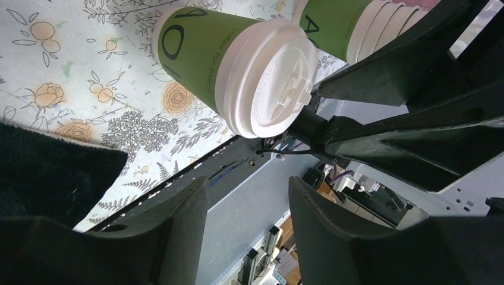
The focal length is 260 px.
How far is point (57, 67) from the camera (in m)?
0.178
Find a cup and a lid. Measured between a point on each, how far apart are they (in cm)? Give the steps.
Cup: at (242, 60), depth: about 15.3 cm
Lid: at (277, 60), depth: about 16.2 cm
Gap in the image plane: about 2.2 cm
Depth gap = 16.2 - 15.3 = 0.9 cm
Total distance = sqrt(gap in the image plane^2 + depth gap^2) = sqrt(2.2^2 + 0.9^2) = 2.4 cm
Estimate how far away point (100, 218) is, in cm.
27.4
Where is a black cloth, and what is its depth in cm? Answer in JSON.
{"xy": [58, 173], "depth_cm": 19.2}
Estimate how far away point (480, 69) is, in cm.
15.3
